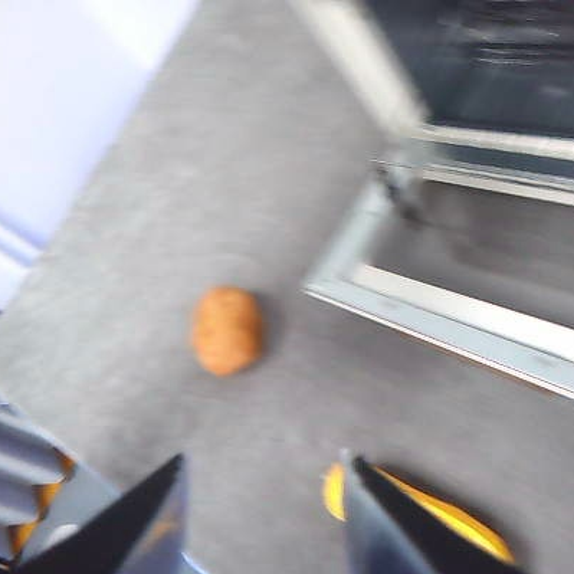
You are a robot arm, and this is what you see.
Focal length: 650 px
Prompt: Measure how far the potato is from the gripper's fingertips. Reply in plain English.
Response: Roughly 43.6 cm.

